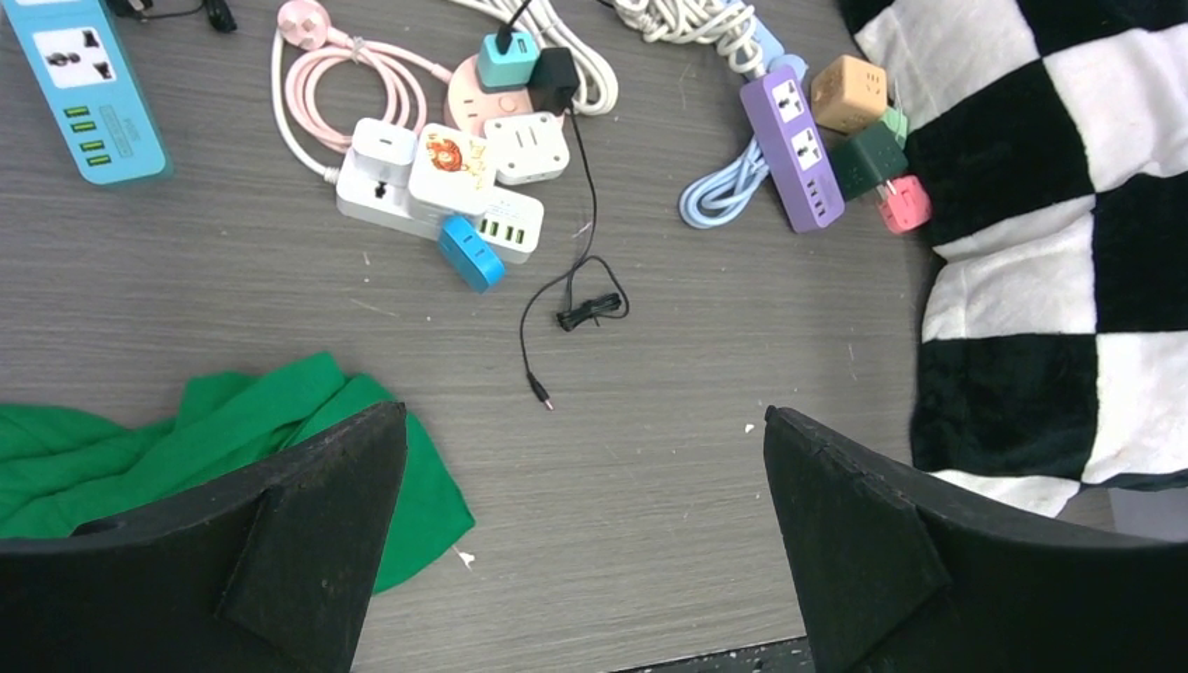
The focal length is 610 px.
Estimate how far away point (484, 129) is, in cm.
50.1
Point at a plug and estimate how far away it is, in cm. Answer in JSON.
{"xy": [848, 87], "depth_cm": 62.5}
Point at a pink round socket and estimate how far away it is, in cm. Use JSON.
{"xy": [477, 105], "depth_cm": 50.4}
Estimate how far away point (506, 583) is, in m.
0.472
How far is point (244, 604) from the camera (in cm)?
8.0
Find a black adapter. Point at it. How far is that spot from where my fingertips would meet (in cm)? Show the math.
Where the fingertips would meet: at (583, 412), depth ≈ 14.9 cm
Black adapter: at (555, 80), depth ≈ 48.0 cm
Ahead = object depth − fingertip depth = 48.0 − 14.9 = 33.1 cm
Right of the fingertips ≈ -2.8 cm
Down from the fingertips ≈ -22.4 cm
Straight-line distance = √(ahead² + right² + down²) = √(33.1² + (-2.8)² + (-22.4)²) = 40.1 cm
